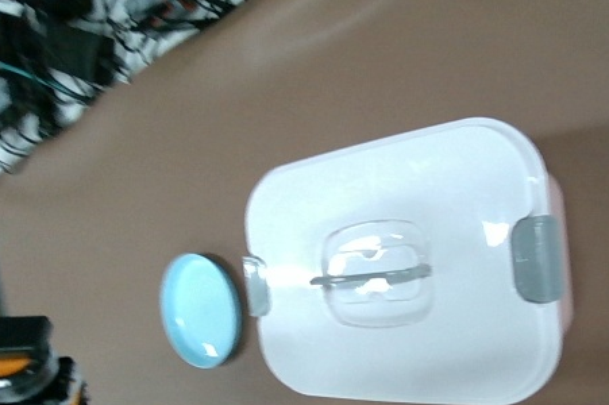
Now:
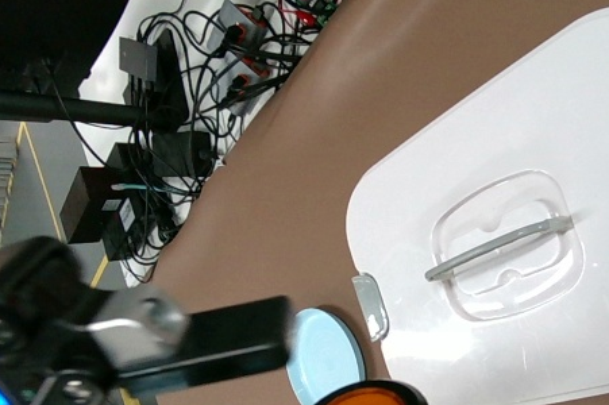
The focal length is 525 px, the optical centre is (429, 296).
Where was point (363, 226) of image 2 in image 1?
[263, 216]
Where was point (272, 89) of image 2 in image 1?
[195, 29]
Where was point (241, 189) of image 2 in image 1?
[143, 115]
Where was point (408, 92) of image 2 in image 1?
[330, 87]
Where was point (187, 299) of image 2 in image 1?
[58, 204]
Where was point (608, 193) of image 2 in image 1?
[460, 260]
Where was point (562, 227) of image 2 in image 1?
[423, 274]
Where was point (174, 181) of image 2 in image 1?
[64, 78]
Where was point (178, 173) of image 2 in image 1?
[71, 72]
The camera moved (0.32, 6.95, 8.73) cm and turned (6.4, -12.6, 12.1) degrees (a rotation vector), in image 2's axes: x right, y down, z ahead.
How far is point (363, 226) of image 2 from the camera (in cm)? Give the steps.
Match in image 1: (263, 216)
Lens distortion: small
Corrected for the turn = (263, 216) rotated by (-6.4, 12.6, -12.1) degrees = (377, 300)
Disparity in y = 300 − 226 = 74 px
Pixels from centre = 300 − 296 = 4 px
Depth = (focal length × move down − pixels from centre × move ahead) ÷ disparity = (525 × 6.95 − 4 × 8.73) ÷ 74 = (3648.75 − 34.92) ÷ 74 = 3613.83 ÷ 74 = 48.8 cm
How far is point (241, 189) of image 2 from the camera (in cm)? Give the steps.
Match in image 1: (143, 115)
Lens distortion: small
Corrected for the turn = (143, 115) rotated by (-6.4, 12.6, -12.1) degrees = (262, 236)
Disparity in y = 236 − 189 = 47 px
Pixels from centre = 236 − 296 = -60 px
Depth = (focal length × move down − pixels from centre × move ahead) ÷ disparity = (525 × 6.95 − (-60) × 8.73) ÷ 47 = (3648.75 − (-523.8)) ÷ 47 = 4172.55 ÷ 47 = 88.8 cm
